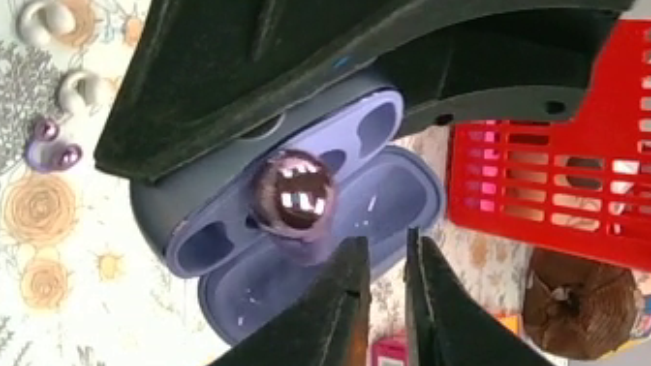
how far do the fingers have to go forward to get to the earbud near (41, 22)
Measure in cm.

About 23.6 cm.

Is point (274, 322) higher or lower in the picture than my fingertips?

In the picture, point (274, 322) appears lower than the fingertips.

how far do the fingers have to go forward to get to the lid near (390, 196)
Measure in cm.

About 2.8 cm.

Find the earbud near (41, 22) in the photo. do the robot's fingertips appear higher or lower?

The robot's fingertips are lower in the photo.

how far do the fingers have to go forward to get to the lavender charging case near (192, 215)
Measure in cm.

About 0.6 cm.

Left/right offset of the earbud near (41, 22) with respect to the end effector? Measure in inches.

About 7.5 in to the left.

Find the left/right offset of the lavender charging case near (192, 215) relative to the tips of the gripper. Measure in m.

Roughly 0.039 m to the left for the lavender charging case near (192, 215).

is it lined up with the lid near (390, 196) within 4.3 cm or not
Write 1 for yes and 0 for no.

1

